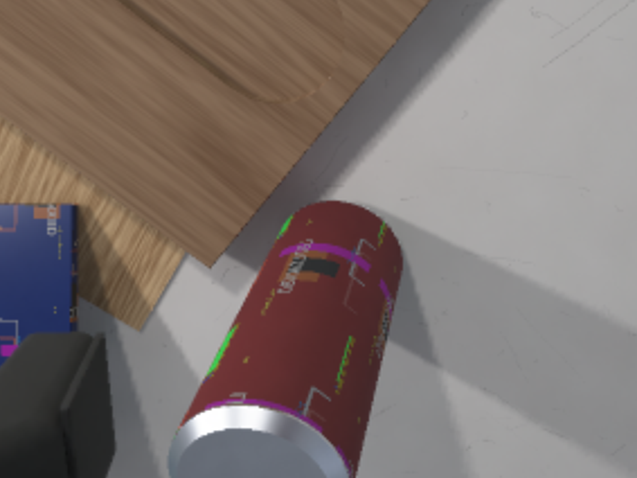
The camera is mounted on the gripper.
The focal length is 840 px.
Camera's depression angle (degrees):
59
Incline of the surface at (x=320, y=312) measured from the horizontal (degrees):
90
